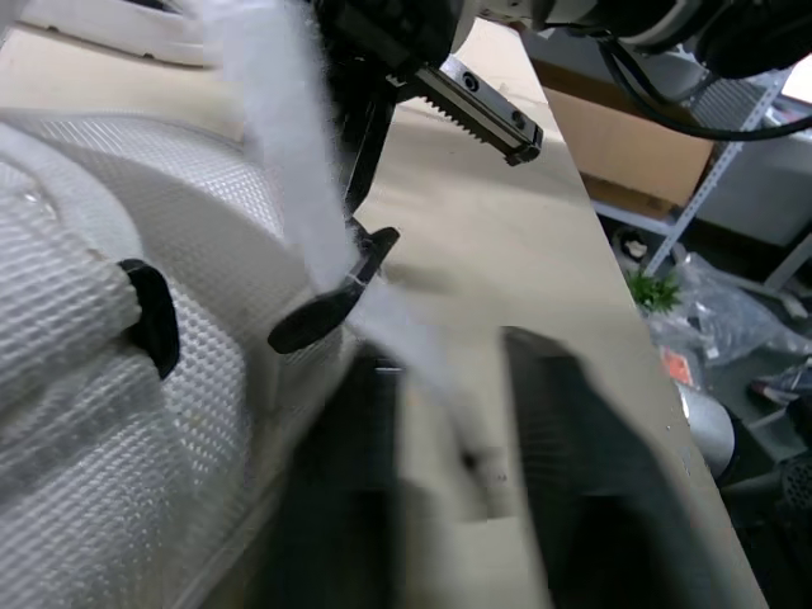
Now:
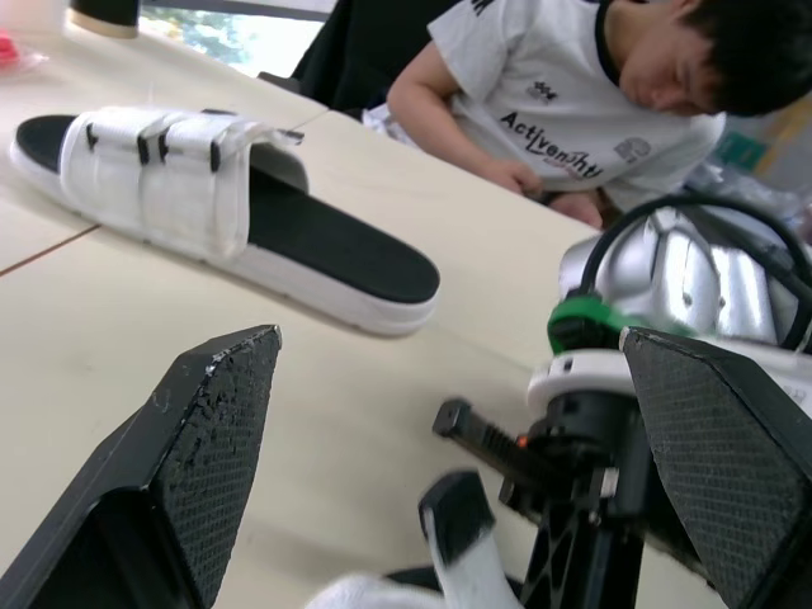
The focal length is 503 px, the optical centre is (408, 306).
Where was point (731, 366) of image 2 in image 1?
on the gripper
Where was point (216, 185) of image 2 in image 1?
out of view
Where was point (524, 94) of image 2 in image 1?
out of view
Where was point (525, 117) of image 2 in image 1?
out of view
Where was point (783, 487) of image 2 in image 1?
on the gripper
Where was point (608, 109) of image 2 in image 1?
out of view
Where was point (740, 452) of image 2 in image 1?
on the gripper
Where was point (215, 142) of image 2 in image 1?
out of view
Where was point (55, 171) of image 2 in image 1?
out of view
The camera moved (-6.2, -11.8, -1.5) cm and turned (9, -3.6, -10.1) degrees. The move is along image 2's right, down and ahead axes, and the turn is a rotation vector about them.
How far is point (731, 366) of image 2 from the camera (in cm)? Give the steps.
In image 1: it moves with the camera, so can't triangulate
Estimated depth ~ 7.4 cm
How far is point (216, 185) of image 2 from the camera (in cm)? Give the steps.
In image 1: out of view, so can't triangulate
Estimated depth ~ 25.7 cm
